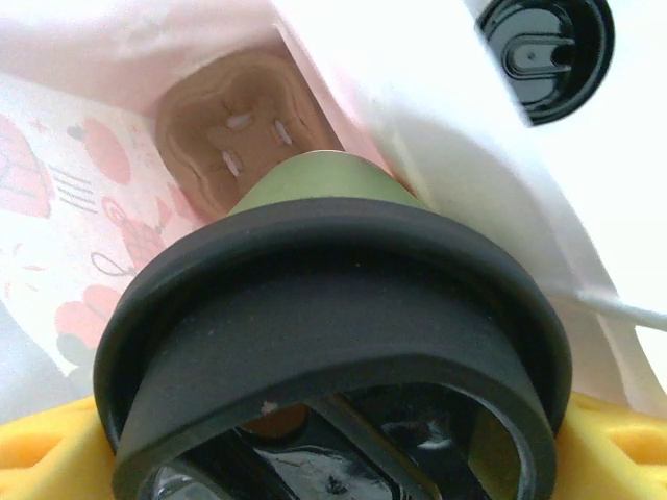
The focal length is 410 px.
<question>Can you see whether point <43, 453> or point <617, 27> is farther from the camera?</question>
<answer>Point <617, 27>.</answer>
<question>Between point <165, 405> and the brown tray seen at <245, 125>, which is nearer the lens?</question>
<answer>Point <165, 405>.</answer>
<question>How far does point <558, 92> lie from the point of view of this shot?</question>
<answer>About 10.8 inches.</answer>
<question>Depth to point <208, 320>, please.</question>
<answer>About 2.6 inches.</answer>
